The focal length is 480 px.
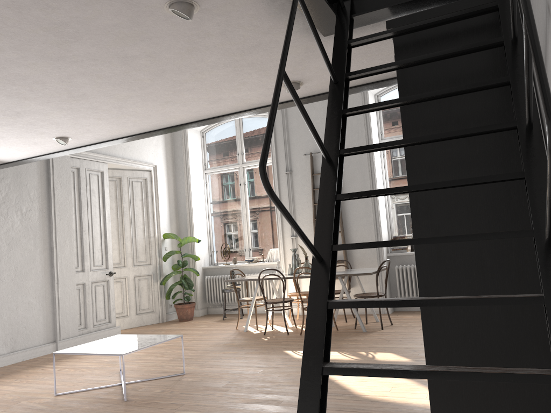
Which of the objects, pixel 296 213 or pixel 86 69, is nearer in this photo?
pixel 86 69

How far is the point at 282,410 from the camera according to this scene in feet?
11.5

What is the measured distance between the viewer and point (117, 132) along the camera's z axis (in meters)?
4.76

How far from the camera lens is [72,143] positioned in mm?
5060

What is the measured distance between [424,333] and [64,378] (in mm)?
4086

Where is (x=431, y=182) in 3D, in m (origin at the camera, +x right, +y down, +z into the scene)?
(0.81, -0.15, 2.48)

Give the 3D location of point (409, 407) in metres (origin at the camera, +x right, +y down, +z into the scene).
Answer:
(0.95, 1.39, 3.36)

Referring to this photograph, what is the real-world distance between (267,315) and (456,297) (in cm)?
520

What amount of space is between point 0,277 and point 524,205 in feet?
19.8

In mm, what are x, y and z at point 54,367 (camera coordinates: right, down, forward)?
(-2043, 1449, 4403)

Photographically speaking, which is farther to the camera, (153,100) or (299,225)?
(299,225)

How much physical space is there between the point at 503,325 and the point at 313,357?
1130 mm

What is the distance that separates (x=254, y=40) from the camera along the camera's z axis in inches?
115

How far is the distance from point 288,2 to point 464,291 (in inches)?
68.3

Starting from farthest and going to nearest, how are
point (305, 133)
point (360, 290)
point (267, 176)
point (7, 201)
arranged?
1. point (305, 133)
2. point (360, 290)
3. point (7, 201)
4. point (267, 176)

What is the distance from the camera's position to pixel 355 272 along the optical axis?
6.35 meters

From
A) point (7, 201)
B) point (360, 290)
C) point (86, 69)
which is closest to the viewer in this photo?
point (86, 69)

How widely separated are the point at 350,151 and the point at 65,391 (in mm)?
3869

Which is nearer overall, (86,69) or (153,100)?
(86,69)

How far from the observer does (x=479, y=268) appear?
2366mm

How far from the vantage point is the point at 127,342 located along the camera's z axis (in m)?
4.61

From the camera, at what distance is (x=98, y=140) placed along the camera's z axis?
499 centimetres

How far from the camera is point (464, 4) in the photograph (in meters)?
2.42
